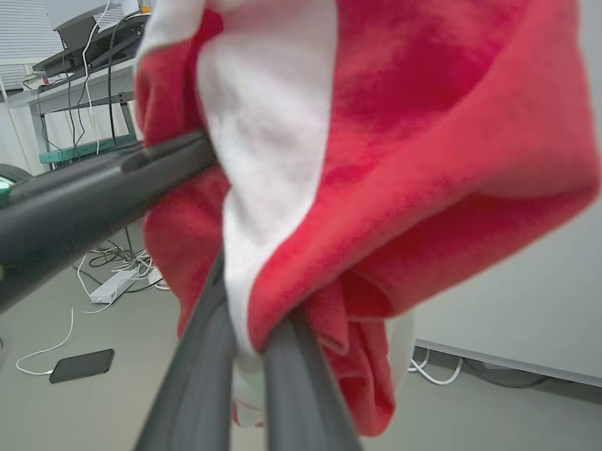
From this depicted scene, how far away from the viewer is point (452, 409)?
0.67m

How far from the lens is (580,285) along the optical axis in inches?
22.45

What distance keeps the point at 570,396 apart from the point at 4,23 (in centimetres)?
316.6

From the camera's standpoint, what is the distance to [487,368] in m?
0.75

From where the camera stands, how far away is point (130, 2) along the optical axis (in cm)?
95.5

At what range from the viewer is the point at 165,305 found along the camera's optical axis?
1063 millimetres

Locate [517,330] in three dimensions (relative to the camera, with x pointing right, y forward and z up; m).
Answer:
(0.390, 0.643, -0.191)

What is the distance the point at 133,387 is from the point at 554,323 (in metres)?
0.89

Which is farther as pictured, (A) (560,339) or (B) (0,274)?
(A) (560,339)

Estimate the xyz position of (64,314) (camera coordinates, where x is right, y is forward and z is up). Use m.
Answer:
(-0.849, 1.058, -0.325)

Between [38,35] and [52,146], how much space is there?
1.09 m

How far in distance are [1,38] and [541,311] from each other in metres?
3.04

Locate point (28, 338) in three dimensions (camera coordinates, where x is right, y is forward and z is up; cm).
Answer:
(-90.2, 95.2, -38.1)

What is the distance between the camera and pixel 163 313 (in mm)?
1022

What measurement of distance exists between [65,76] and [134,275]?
834mm

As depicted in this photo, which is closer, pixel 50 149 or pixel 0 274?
pixel 0 274

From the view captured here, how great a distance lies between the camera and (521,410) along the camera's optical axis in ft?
2.16

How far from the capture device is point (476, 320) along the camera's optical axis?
26.32 inches

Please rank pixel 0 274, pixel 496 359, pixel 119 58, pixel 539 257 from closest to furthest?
pixel 0 274 → pixel 539 257 → pixel 496 359 → pixel 119 58

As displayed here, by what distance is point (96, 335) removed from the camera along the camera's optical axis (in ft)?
3.10

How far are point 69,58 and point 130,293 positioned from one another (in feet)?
2.99

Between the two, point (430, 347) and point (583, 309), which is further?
point (430, 347)

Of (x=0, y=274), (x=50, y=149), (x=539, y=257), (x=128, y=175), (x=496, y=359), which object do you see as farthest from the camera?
(x=50, y=149)
